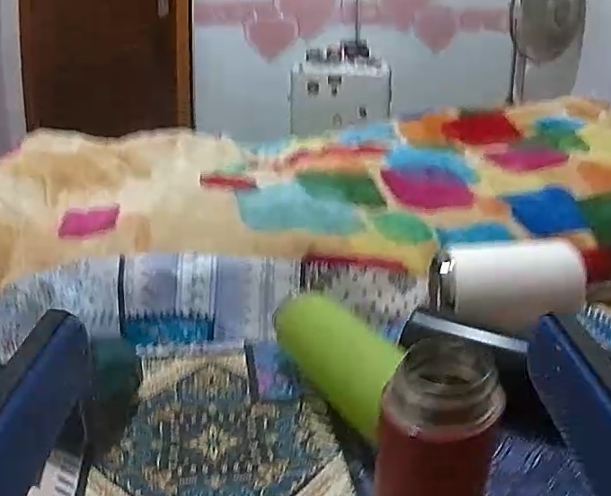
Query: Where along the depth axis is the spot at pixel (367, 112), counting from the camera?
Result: around 1.91 m
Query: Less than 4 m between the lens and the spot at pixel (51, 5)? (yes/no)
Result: yes
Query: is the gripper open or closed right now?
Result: It's open, with the two blue jaws wide apart at the left and right edges.
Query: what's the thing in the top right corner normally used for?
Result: It's a fan, normally used to move air and cool a room.
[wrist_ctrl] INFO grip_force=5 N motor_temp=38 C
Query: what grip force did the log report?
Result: The log reported a grip force of 5 N.
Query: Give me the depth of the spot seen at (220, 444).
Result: around 0.38 m
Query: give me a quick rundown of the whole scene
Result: It's an indoor room with several bottle-like cylinders lying or standing on patterned fabric in front of the gripper. Behind them is a colorful patterned blanket, and at the back there's a brown door, a pale cabinet-like unit with small items on top, and a fan. The back wall is light with pink heart decorations.
